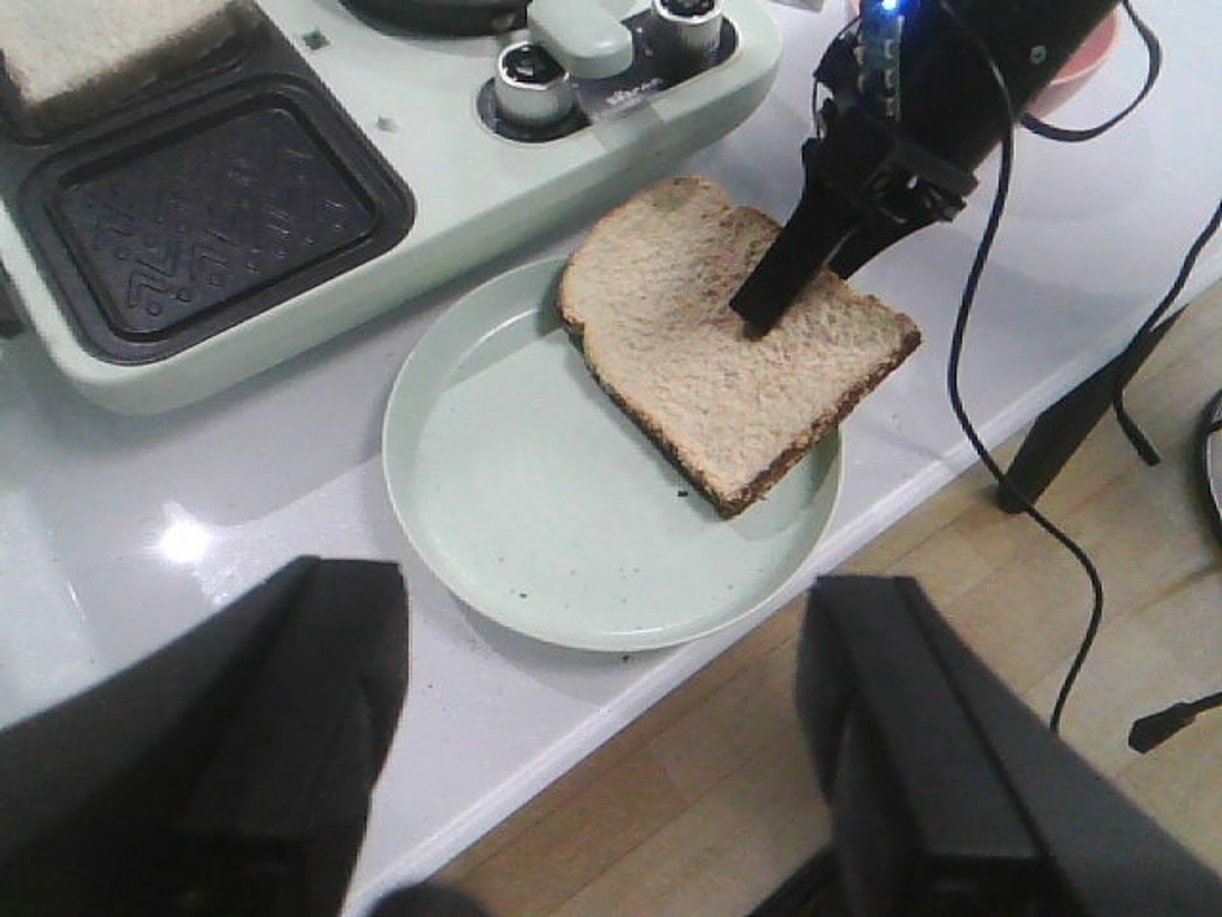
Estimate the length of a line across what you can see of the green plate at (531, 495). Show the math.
True span ≈ 17.5 cm
Edge pixels: (405, 363), (771, 595)
Span in pixels = sqrt((771 - 405)^2 + (595 - 363)^2) = 433 px
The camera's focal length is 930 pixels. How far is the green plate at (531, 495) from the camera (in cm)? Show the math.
Distance = focal length * true span / span in pixels = 930 * 17.5 / 433 = 37.6 cm
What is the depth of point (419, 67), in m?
0.429
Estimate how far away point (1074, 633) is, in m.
1.162
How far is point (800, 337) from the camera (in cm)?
39.3
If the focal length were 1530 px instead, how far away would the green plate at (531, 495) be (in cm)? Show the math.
Distance = focal length * true span / span in pixels = 1530 * 17.5 / 433 = 61.8 cm
